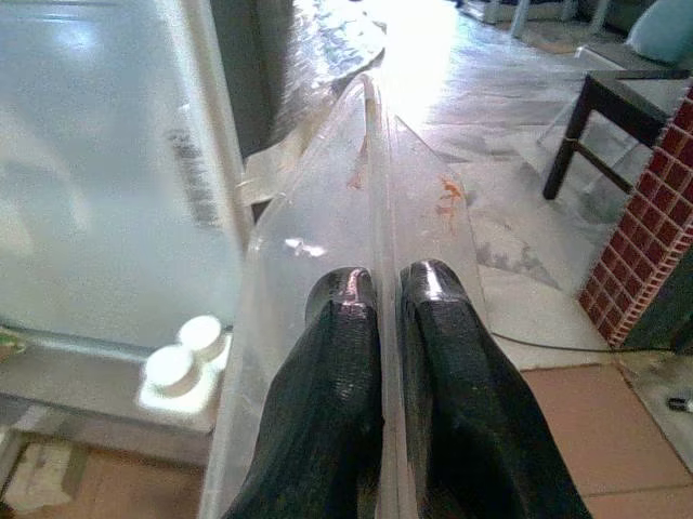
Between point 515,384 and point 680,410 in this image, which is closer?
point 515,384

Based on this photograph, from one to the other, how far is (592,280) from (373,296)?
1.137 meters

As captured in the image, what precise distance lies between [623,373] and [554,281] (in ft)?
0.926

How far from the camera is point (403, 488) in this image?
7.2 centimetres

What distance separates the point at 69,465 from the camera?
2.588 feet

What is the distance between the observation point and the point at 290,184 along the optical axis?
6.45 inches

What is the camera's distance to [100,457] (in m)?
0.838

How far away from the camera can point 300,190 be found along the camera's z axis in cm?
16.3

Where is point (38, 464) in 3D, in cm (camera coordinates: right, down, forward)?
(-53.3, 36.8, 77.0)

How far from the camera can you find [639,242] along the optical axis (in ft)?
2.977

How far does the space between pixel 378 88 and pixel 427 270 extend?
0.072m

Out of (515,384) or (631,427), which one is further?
(631,427)

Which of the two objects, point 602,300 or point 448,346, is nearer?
point 448,346

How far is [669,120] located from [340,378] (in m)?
1.023

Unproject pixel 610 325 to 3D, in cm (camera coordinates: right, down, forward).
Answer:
(60.3, 16.4, 99.5)

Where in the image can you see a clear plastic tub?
[324, 248]

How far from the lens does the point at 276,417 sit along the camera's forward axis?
6.2 centimetres

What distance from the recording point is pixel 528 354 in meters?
0.994
